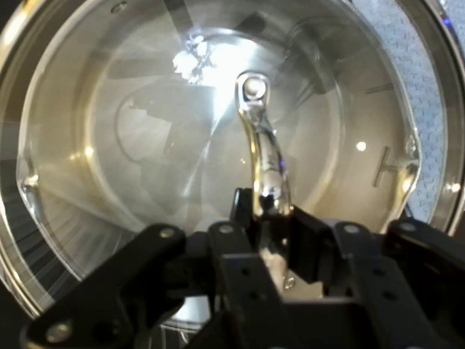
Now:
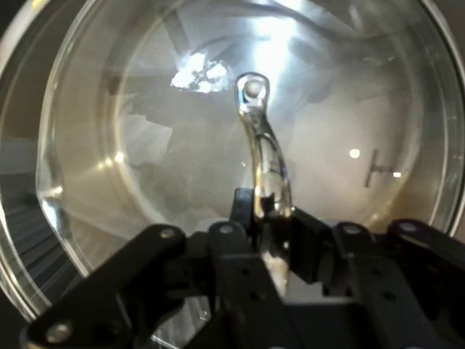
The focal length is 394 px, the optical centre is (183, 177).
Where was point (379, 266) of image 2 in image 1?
on the gripper
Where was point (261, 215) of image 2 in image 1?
moved
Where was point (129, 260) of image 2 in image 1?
on the gripper
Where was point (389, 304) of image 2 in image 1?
on the gripper
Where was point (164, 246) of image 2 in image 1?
on the gripper
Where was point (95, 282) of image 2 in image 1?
on the gripper
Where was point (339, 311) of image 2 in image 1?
on the gripper
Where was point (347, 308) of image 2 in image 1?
on the gripper
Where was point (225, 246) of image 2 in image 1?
on the gripper
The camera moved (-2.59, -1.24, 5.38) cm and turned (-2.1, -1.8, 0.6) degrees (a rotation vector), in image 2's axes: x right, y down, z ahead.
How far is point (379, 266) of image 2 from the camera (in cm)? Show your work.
In image 1: it moves with the camera, so can't triangulate
Depth ≈ 10.1 cm
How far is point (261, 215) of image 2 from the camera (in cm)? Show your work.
In image 1: it moved, so can't triangulate
Depth ≈ 14.5 cm
